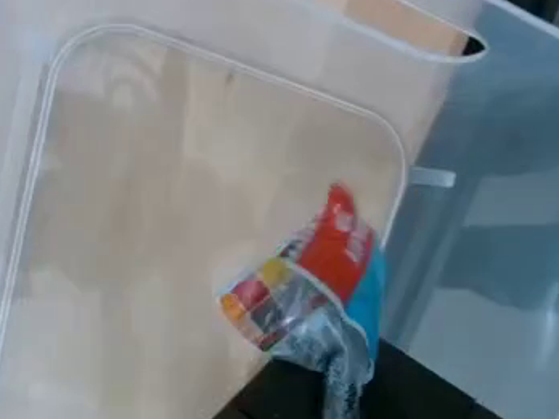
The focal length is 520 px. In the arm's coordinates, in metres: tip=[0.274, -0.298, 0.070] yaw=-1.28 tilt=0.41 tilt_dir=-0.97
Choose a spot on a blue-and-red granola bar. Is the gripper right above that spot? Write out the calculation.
Blue-and-red granola bar: at (310, 286)
Spot straight below the gripper: (214, 278)
Offset right in the picture ≈ -0.008 m (measured parallel to the ground, though from here the point appears right of the landing spot)
Offset up in the picture ≈ 0.019 m
Picture right, in the arm's axes = (cos(yaw), sin(yaw)) = (cos(-1.28), sin(-1.28)) = (0.287, -0.958)
Picture up, in the arm's axes = (-sin(yaw), cos(yaw)) = (0.958, 0.287)
Move = offset right × picture right + offset up × picture up = -0.008 × (0.287, -0.958) + 0.019 × (0.958, 0.287) = (0.016, 0.013) m
New position = tip + move = (0.274, -0.298) + (0.016, 0.013) = (0.290, -0.285) m
Length of the move = √(0.016² + 0.013²) = 0.021 m
Lined up (within 0.02 m)? 0.021 ≥ 0.02, so no
